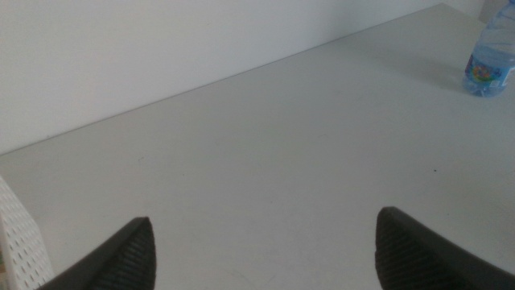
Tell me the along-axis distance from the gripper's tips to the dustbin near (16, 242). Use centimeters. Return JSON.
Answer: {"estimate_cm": 19}
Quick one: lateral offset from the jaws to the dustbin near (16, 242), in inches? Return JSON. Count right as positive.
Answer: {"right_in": -9}
